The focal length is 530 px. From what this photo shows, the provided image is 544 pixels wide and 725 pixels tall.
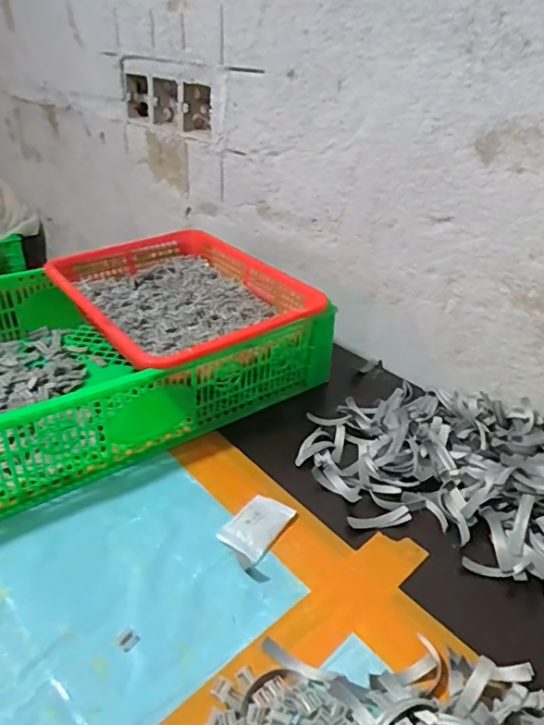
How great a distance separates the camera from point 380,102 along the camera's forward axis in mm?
576

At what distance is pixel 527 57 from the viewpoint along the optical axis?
46.1 cm

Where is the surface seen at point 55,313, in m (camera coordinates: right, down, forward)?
(-0.274, -0.063, 0.675)

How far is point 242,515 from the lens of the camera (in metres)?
0.452

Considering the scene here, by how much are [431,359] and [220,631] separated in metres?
0.397

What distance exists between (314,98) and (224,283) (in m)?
0.247

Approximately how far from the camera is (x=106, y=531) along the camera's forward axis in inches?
17.46

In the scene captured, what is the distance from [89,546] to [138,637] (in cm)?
9.3

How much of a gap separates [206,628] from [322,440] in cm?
22.5

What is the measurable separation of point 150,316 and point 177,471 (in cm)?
23.6

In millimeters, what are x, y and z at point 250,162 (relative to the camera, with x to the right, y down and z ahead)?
(-31, -286, 759)

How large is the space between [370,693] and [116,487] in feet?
0.881

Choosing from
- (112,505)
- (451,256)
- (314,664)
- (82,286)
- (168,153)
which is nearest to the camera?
(314,664)

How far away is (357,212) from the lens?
25.43 inches

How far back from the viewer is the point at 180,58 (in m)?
0.824

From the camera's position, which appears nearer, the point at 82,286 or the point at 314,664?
the point at 314,664

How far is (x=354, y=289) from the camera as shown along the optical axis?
687 mm

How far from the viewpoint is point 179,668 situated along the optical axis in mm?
348

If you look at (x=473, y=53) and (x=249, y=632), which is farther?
(x=473, y=53)

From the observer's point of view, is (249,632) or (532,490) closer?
(249,632)

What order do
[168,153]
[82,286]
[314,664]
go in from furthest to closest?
1. [168,153]
2. [82,286]
3. [314,664]

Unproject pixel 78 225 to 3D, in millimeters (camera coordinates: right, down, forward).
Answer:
(-479, -339, 1315)

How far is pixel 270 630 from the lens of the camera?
0.372 meters
